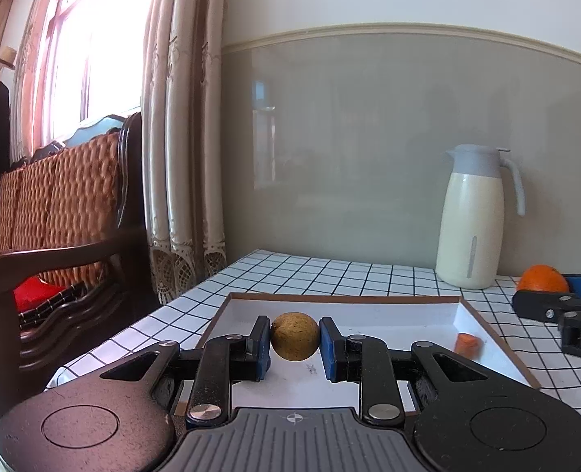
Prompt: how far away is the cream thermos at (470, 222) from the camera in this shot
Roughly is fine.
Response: Depth: 0.49 m.

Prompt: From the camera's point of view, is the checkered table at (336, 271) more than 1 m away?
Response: nope

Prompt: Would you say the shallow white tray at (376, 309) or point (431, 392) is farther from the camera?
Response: The shallow white tray at (376, 309) is further away.

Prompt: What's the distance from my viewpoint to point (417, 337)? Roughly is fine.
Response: Roughly 0.37 m from the viewpoint.

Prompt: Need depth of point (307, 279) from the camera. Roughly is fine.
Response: Estimated at 0.59 m.

